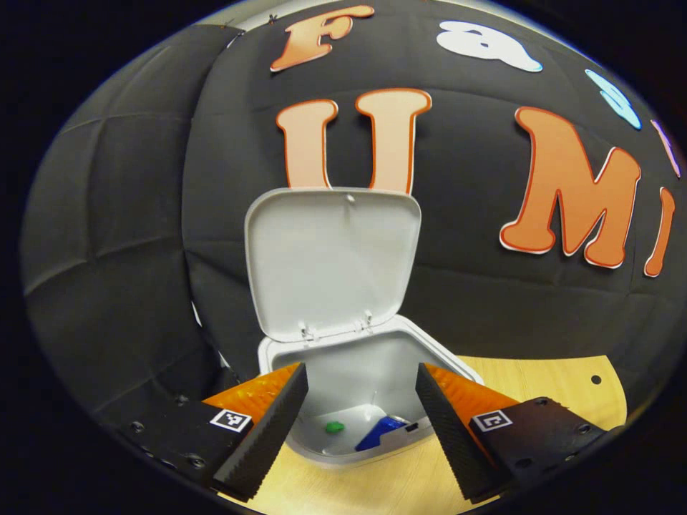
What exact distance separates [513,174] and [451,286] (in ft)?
0.957

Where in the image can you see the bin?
(361, 379)

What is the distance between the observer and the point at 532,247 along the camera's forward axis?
334 mm

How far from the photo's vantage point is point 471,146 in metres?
0.320

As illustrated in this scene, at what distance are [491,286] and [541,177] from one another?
10.98 inches

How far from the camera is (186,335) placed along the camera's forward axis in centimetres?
56.2

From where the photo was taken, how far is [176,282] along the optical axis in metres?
0.543

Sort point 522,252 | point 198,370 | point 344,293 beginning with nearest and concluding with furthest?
point 344,293 < point 522,252 < point 198,370

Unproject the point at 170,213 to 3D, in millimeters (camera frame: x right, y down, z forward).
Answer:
(-499, -143, 500)

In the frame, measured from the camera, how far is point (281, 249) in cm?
24.6

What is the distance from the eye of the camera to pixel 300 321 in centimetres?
29.7

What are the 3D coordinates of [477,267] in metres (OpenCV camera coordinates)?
(0.268, 0.023, 0.398)

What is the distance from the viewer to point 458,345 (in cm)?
49.8

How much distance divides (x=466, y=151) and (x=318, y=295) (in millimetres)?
379

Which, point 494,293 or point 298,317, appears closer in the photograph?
point 298,317

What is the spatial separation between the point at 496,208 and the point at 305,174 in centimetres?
39.8

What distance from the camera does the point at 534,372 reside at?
394 millimetres

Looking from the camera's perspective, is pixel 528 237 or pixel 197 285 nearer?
pixel 528 237
